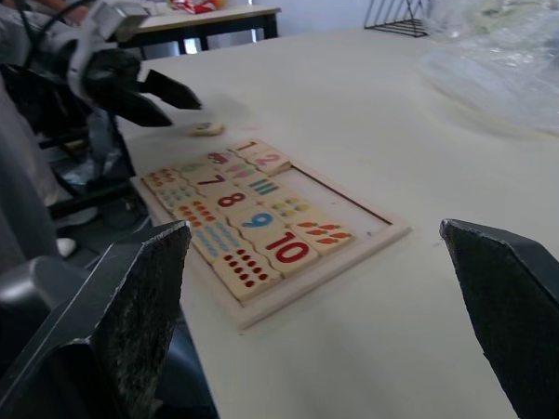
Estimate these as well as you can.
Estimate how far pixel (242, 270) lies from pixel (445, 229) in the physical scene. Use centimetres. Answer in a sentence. The actual distance between pixel (445, 229) and pixel (242, 270) is close to 13.2 cm.
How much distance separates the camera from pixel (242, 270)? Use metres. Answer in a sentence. Measured from the camera, pixel (242, 270) is 0.206 m away.
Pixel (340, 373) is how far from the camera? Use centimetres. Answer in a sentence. From where the picture was taken, pixel (340, 373) is about 15.7 cm away.
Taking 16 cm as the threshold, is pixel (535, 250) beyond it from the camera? No.
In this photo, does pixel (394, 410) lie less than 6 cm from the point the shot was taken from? No.
